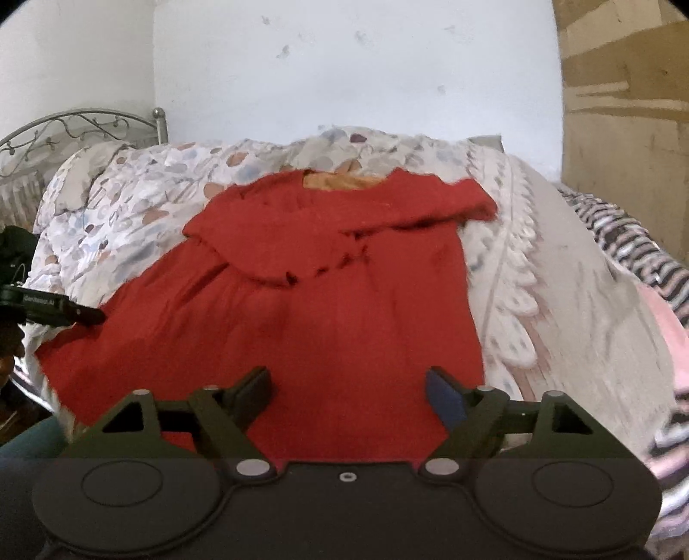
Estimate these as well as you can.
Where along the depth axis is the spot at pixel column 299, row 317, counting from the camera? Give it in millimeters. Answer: 225 mm
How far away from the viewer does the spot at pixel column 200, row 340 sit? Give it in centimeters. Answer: 22.5 cm
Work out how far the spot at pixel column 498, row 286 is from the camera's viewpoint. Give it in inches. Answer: 9.4 in
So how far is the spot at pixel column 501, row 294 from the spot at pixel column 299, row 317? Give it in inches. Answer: 6.0 in
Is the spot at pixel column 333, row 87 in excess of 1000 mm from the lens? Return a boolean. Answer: True
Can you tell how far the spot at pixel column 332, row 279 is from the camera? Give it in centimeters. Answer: 26.3 cm
